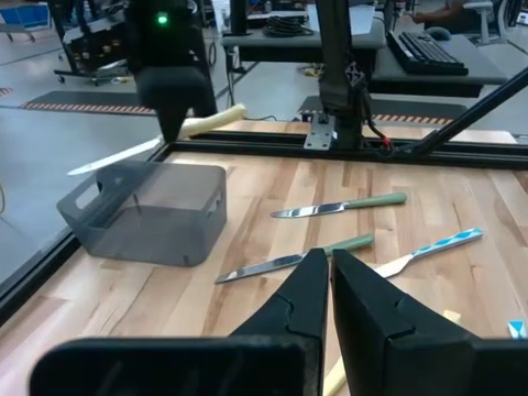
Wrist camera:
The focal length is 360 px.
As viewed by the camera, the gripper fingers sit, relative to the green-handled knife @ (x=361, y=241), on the left.
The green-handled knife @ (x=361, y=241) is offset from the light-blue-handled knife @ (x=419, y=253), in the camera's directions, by 7.4 cm to the left, 1.4 cm up and 1.7 cm forward.
